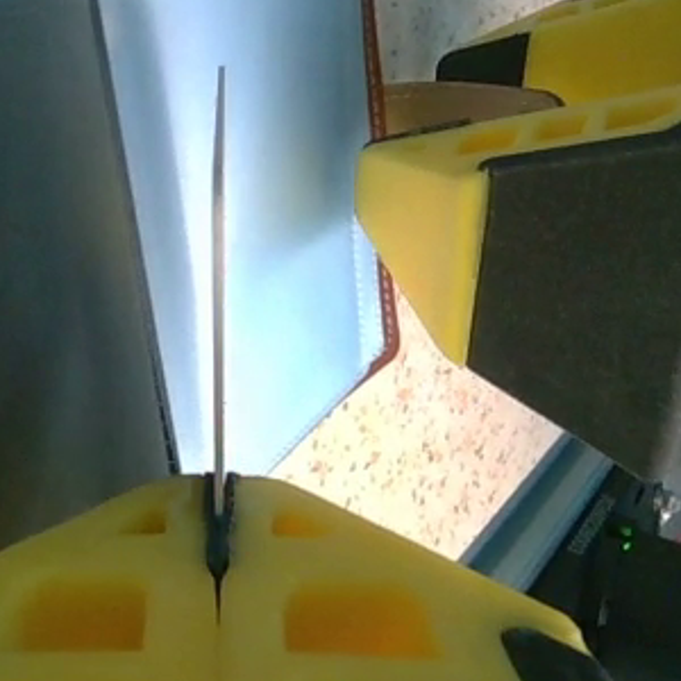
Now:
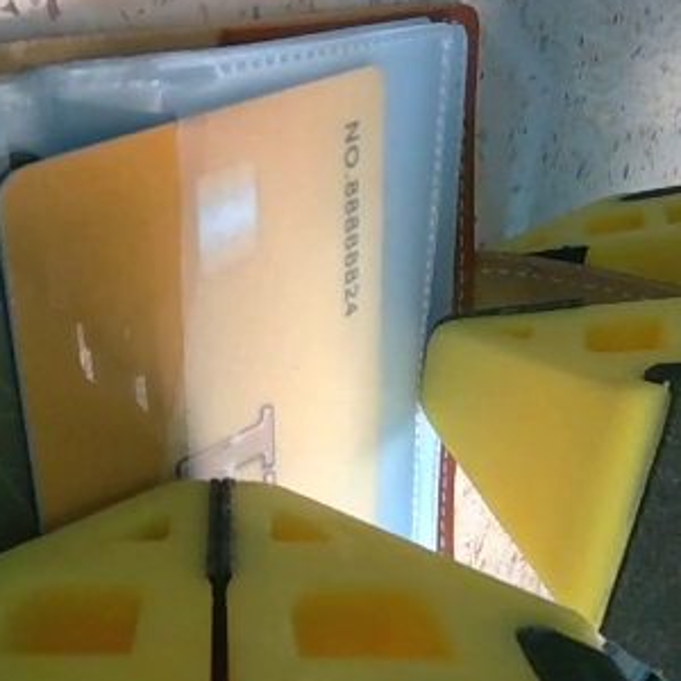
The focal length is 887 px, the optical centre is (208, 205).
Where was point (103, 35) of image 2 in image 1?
out of view
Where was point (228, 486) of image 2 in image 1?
on the gripper
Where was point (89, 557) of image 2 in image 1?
on the gripper
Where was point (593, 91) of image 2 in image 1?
out of view
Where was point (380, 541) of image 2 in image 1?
on the gripper
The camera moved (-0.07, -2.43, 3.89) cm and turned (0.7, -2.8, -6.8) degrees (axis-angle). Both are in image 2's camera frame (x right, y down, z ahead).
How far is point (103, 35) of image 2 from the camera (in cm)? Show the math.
Match in image 1: out of view, so can't triangulate
Estimated depth ~ 8.9 cm
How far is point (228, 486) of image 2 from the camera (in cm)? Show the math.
Match in image 1: it moves with the camera, so can't triangulate
Estimated depth ~ 8.6 cm
